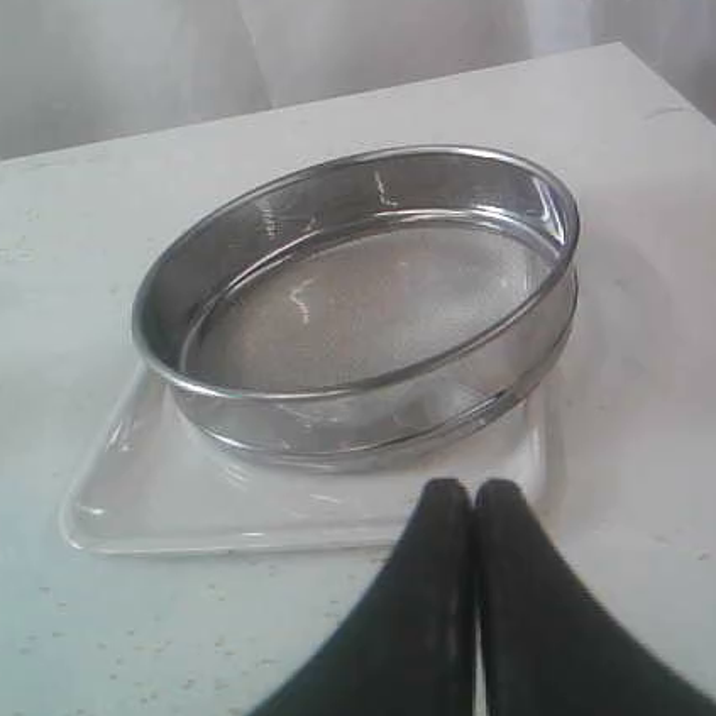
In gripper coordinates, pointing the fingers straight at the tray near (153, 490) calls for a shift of 129 mm to the left and 119 mm down.
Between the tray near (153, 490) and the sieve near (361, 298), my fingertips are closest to the tray.
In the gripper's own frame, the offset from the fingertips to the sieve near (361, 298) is 49 mm to the left, 70 mm down and 323 mm forward.
